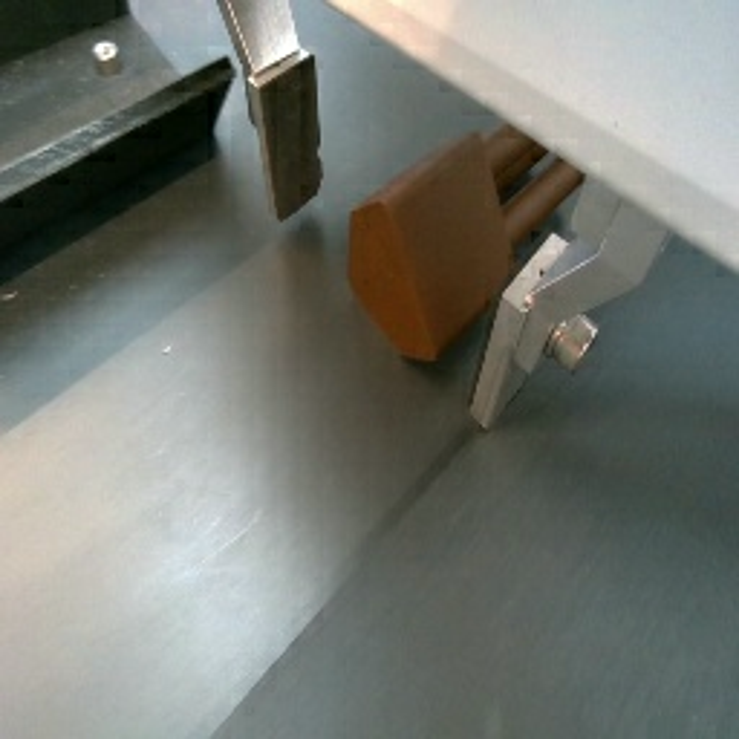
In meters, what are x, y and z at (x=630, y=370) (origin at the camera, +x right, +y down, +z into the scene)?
(0.094, 0.000, 0.155)

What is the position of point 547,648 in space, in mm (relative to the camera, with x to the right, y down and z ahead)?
(49, 55, 118)

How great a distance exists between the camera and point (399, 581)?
0.402ft

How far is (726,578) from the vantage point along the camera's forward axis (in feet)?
0.424

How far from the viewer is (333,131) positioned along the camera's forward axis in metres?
0.199

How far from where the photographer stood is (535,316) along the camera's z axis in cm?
10.7

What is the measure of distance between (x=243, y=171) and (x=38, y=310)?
0.083 metres

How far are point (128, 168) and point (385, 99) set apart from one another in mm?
114

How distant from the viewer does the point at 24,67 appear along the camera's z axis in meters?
0.191

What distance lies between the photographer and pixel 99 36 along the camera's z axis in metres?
0.204

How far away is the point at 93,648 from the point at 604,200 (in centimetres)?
14.1

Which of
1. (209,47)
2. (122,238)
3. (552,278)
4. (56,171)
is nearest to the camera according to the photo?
(552,278)

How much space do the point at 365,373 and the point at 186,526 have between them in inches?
2.54

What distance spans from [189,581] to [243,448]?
32mm

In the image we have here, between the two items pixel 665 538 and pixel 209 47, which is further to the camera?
pixel 209 47

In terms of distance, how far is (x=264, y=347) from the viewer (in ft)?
0.497

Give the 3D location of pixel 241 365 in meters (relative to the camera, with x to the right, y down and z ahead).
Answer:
(-0.040, -0.001, 0.148)

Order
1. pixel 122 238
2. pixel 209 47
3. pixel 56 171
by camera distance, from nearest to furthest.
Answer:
pixel 56 171 → pixel 122 238 → pixel 209 47

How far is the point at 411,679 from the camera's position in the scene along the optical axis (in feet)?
0.371

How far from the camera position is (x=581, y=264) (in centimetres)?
9.4

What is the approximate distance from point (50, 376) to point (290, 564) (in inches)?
3.54

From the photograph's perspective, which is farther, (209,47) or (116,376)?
(209,47)
